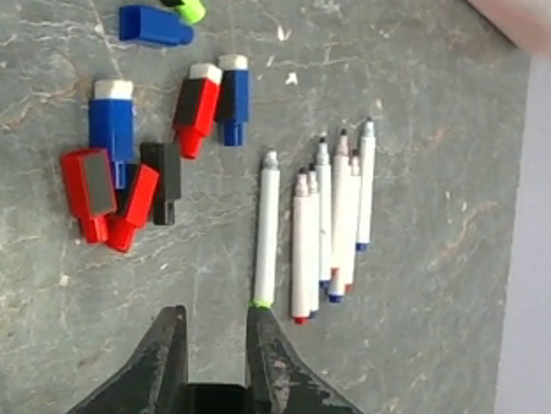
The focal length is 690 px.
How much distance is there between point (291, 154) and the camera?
0.375 m

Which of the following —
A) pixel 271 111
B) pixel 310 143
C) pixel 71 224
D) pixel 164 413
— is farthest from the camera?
pixel 310 143

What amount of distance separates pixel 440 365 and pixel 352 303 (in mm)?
202

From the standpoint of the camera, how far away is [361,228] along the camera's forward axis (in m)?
0.439

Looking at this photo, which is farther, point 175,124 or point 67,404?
point 175,124

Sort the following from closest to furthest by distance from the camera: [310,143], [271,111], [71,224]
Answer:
[71,224] → [271,111] → [310,143]

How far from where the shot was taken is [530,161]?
82.4 cm

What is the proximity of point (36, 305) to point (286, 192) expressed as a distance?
170 millimetres

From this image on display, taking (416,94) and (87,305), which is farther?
(416,94)

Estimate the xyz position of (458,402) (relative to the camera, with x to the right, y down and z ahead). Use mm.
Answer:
(174, 187, 662)

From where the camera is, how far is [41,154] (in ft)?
0.770

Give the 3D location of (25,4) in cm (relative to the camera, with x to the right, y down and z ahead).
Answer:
(-8.4, -6.8, 22.6)

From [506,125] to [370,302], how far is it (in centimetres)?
34.4

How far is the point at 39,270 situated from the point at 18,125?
5.1 centimetres

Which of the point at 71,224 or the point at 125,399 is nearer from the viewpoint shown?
the point at 125,399

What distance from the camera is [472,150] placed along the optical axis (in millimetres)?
644

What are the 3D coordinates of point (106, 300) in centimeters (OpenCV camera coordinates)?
(-6.6, 3.7, 26.4)

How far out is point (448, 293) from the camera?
0.614 metres

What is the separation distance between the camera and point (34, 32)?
0.229 metres

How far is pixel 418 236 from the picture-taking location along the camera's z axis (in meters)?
0.541

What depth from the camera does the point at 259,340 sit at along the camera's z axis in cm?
11.7

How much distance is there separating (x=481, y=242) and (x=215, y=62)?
0.449 m

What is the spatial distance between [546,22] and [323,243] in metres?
0.303
